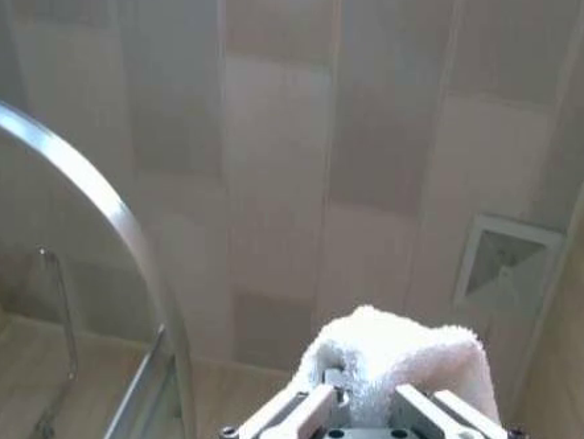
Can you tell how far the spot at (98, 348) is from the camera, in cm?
169.3 cm
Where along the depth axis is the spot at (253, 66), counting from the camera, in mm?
1199 mm
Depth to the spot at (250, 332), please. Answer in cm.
156.9 cm
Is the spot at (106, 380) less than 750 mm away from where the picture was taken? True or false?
false
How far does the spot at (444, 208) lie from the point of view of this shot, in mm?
1244 mm
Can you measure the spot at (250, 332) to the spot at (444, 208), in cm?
76.2 cm
